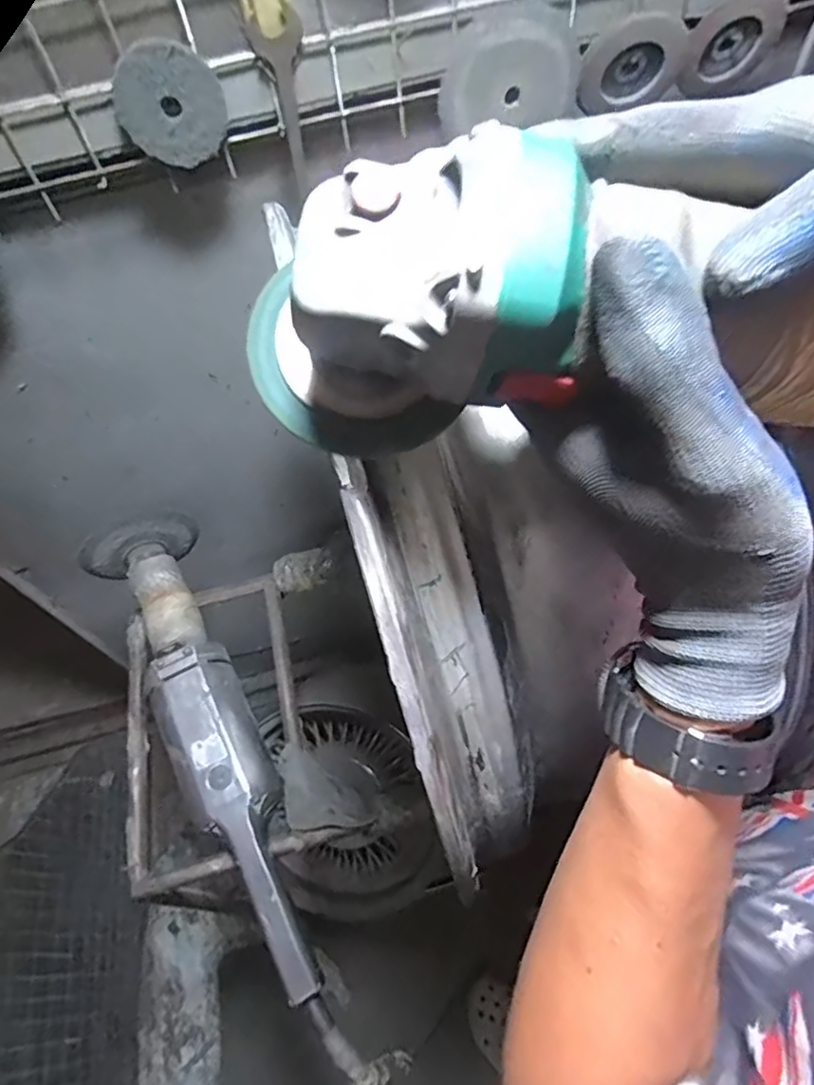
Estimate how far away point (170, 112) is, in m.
0.49
